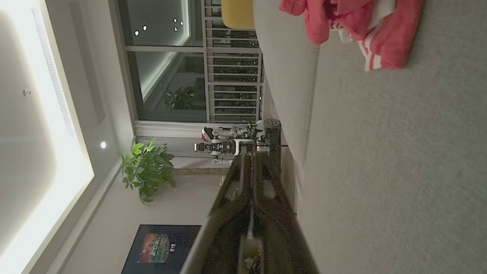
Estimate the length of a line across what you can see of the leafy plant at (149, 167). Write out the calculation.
Actual span: about 68.4 cm
Edges: (125, 184), (170, 154)
Span in the image = sqrt((170 - 125)^2 + (184 - 154)^2) = 54 px
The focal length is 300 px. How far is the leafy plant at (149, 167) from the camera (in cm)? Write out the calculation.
Depth = focal length * actual span / span in the image = 300 * 68.4 / 54 = 380.0 cm
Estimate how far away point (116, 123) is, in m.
4.092
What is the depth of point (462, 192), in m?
0.159
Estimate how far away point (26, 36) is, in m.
2.451
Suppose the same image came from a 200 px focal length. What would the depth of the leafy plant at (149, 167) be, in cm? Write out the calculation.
Depth = focal length * actual span / span in the image = 200 * 68.4 / 54 = 253.3 cm
